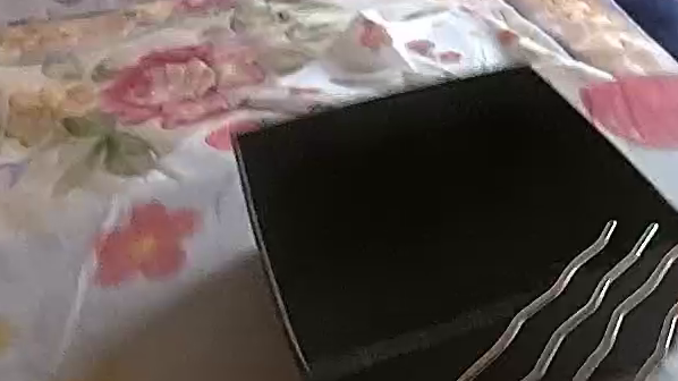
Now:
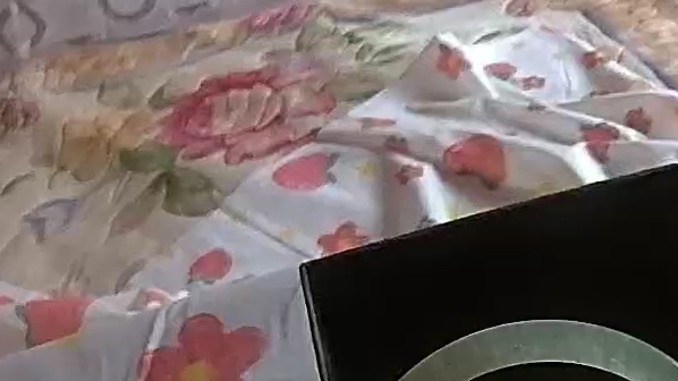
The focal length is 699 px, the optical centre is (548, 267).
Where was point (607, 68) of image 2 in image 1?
[519, 44]
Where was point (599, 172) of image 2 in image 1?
hidden
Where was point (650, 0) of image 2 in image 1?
out of view
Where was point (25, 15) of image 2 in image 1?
out of view
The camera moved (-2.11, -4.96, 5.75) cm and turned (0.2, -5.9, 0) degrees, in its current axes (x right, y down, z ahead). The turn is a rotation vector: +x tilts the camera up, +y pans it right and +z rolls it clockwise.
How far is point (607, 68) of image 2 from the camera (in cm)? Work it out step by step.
Same point in image 1: (519, 44)
Lens distortion: too large to triangulate
Depth ≈ 92.5 cm
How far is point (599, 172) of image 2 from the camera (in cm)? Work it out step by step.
Same point in image 1: hidden, so can't triangulate
Depth ≈ 71.8 cm
